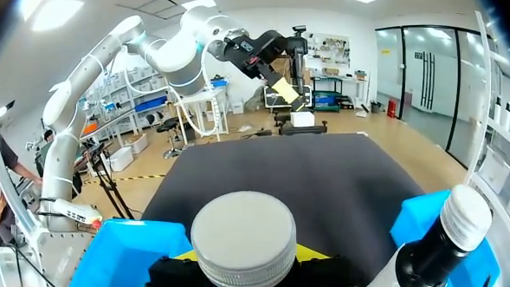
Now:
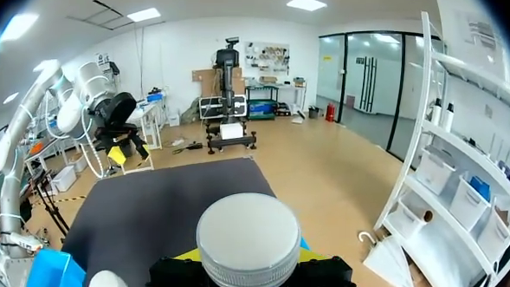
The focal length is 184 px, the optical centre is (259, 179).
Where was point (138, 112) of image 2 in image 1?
[206, 94]
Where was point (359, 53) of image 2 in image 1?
[416, 47]
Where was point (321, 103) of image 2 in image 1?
[381, 98]
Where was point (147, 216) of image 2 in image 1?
[283, 180]
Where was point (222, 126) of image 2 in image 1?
[293, 113]
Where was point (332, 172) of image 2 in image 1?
hidden
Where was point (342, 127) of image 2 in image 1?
[403, 124]
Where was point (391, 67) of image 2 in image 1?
[448, 63]
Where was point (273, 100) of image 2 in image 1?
[337, 92]
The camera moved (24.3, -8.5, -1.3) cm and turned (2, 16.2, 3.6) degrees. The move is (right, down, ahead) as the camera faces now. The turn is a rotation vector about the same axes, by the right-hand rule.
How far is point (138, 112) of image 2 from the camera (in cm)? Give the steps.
In image 1: (206, 94)
Lens distortion: too large to triangulate
Estimated depth ≈ 175.2 cm
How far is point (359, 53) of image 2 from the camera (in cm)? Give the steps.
In image 1: (416, 47)
Lens distortion: too large to triangulate
Estimated depth ≈ 271.1 cm
